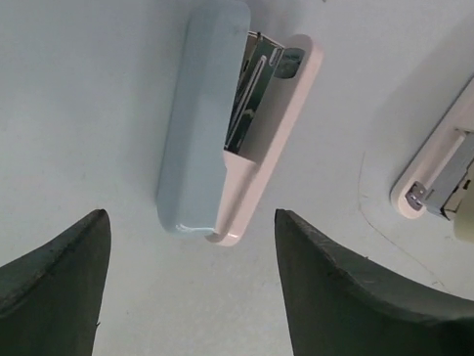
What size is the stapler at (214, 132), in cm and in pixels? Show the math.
Physical size ~ 9.4 cm
Opposite edges: (170, 232), (259, 33)
Size in pixels = sqrt((259 - 170)**2 + (232 - 33)**2) = 218 px
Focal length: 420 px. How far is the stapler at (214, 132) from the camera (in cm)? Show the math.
Depth = focal length * physical size / size in pixels = 420 * 9.4 / 218 = 18.1 cm
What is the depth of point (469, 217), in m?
0.223
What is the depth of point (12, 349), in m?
0.069
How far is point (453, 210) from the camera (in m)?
0.234
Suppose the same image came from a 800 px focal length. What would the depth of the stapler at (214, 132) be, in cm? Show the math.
Depth = focal length * physical size / size in pixels = 800 * 9.4 / 218 = 34.5 cm
